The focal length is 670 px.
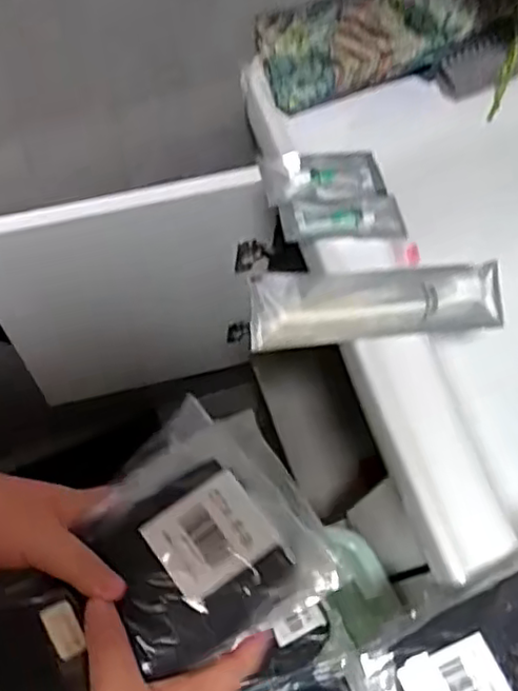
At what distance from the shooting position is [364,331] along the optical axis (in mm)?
524

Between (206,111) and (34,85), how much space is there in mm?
199

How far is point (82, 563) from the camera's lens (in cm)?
31.8

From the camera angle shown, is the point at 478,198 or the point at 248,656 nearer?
the point at 248,656

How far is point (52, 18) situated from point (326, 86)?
0.746 feet

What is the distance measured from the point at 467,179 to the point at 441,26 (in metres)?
0.14

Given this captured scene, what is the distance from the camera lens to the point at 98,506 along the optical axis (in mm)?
344

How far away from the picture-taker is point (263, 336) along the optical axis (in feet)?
1.62

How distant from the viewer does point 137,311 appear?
81.3cm

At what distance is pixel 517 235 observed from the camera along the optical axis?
709mm

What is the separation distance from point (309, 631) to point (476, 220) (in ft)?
1.48

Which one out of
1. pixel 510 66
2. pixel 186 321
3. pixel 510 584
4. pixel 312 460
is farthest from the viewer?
pixel 312 460

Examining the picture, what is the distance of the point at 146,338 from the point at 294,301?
0.41 meters

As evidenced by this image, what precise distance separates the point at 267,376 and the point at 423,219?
364mm

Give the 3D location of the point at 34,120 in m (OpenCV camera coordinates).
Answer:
(-0.194, -0.189, 0.596)

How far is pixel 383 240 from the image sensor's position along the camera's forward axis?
56.7cm

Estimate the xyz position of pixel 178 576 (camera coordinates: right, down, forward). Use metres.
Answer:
(-0.040, 0.114, 0.314)

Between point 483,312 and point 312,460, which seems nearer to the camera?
point 483,312

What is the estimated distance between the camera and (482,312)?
566 millimetres

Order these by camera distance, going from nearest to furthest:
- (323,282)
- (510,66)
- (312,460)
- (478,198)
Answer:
1. (323,282)
2. (510,66)
3. (478,198)
4. (312,460)

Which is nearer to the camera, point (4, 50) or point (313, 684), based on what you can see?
point (4, 50)

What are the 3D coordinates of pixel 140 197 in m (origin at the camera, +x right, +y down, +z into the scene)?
(-0.114, -0.136, 0.654)

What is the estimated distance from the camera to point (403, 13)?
60.4 centimetres
